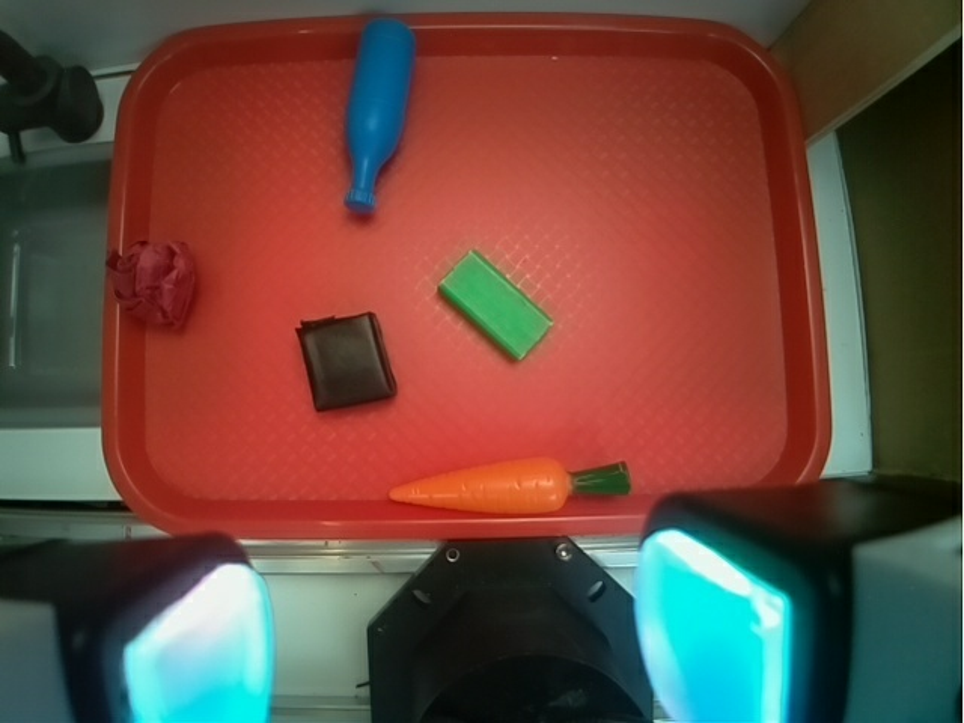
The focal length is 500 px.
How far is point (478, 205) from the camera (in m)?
0.287
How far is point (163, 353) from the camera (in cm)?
27.8
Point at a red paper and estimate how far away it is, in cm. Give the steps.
Position in the image: (155, 280)
Edges: (110, 284), (195, 284)
Span in the image = 195 − 110 = 85 px
Physical span ≈ 4.4 cm
Depth = focal length × physical span ÷ span in the image = 500 × 4.4 ÷ 85 = 25.9 cm
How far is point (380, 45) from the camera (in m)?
0.269
